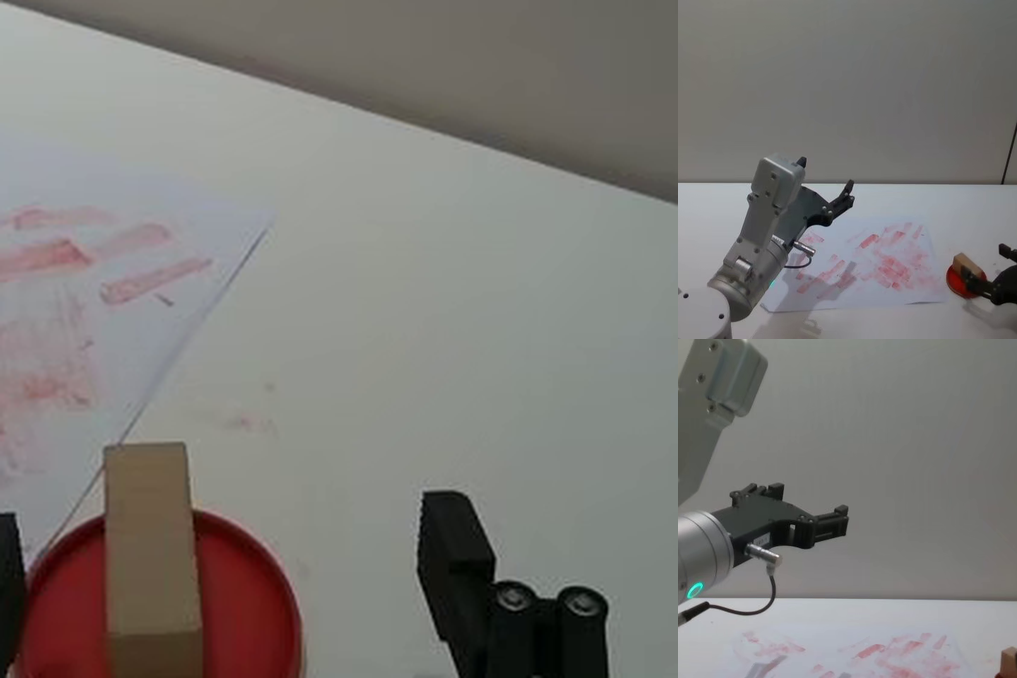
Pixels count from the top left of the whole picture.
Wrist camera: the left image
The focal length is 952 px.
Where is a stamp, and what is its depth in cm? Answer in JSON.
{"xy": [153, 575], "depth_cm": 19.1}
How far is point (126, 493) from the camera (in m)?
0.207
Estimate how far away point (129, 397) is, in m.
0.273
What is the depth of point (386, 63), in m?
0.394
